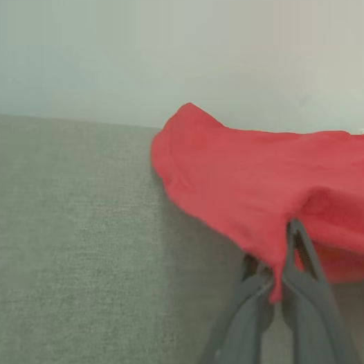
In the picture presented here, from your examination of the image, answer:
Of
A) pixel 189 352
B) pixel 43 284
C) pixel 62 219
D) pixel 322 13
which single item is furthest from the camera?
pixel 322 13

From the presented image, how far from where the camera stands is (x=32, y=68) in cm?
47.6

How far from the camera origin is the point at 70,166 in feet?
0.908

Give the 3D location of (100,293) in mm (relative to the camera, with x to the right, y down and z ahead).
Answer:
(-41, 57, 181)

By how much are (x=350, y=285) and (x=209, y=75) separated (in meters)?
0.365

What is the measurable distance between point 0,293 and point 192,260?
9.4cm

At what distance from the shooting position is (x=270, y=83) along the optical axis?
0.486 m

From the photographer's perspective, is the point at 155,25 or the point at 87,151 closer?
the point at 87,151

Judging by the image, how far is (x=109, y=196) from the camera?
246 millimetres

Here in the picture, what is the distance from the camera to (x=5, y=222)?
221 mm

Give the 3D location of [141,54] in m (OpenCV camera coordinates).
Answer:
(-0.047, -0.159, 0.467)

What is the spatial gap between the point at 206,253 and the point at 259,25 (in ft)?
1.170

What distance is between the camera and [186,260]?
0.656ft

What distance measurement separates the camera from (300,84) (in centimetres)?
48.6

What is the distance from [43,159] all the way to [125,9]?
0.246 metres

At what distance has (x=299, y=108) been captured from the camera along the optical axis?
0.506 m

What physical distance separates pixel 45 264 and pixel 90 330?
0.159ft

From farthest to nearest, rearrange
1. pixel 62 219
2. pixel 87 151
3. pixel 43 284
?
1. pixel 87 151
2. pixel 62 219
3. pixel 43 284

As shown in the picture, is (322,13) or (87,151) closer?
(87,151)

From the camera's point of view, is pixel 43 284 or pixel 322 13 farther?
pixel 322 13

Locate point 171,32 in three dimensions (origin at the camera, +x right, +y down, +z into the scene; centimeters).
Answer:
(-1.0, -18.4, 45.4)

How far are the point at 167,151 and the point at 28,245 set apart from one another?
0.133 meters

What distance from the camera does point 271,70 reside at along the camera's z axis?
0.477 m
